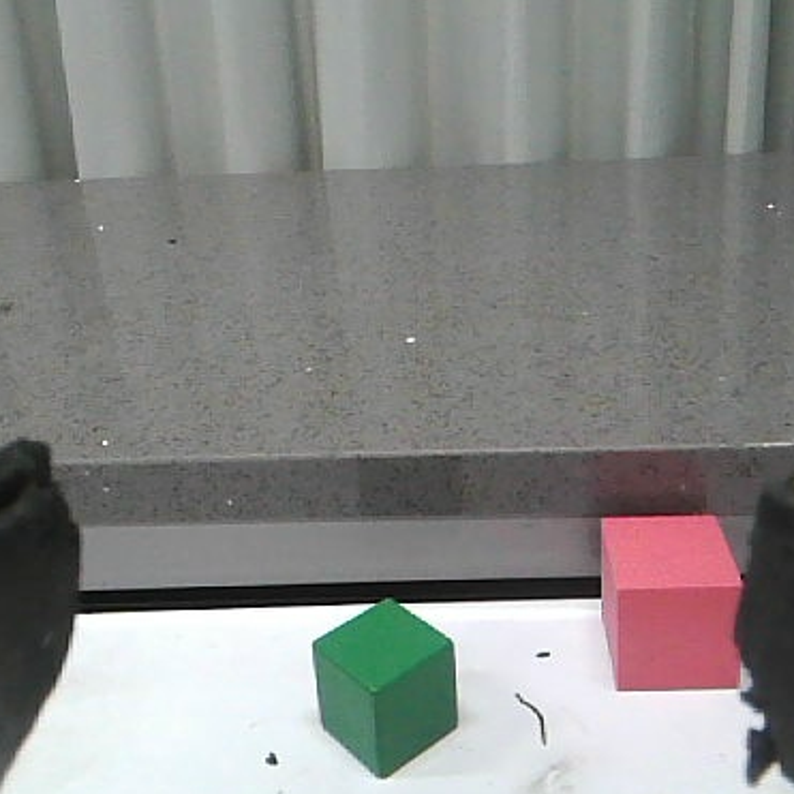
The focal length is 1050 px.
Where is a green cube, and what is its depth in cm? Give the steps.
Location: (382, 666)
Opposite edges: (325, 727), (447, 640)
Size in pixels = √((447 − 325)² + (727 − 640)²) = 150 px
Real size ≈ 7.3 cm
Depth = focal length × real size / size in pixels = 1050 × 7.3 / 150 = 51.1 cm
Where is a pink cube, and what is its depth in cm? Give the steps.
Location: (673, 581)
Opposite edges: (672, 516), (672, 688)
Size in pixels = 688 − 516 = 172 px
Real size ≈ 8.3 cm
Depth = focal length × real size / size in pixels = 1050 × 8.3 / 172 = 50.7 cm
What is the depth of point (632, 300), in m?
0.755
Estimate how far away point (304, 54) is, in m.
1.172
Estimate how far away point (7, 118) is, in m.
1.175
